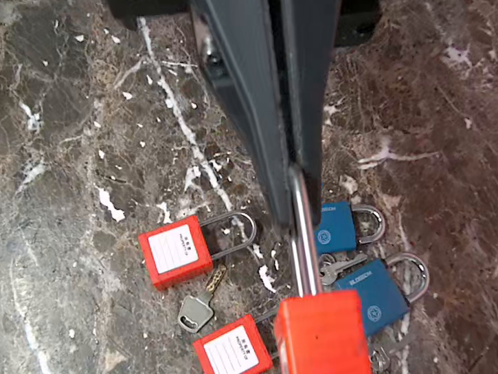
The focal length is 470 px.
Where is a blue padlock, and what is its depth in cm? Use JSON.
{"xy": [385, 304], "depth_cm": 34.2}
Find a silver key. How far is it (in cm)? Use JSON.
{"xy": [348, 262], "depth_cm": 35.9}
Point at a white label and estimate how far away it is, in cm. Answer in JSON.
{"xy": [174, 253], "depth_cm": 33.9}
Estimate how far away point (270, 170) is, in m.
0.14
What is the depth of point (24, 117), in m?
0.38
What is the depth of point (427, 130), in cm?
40.2
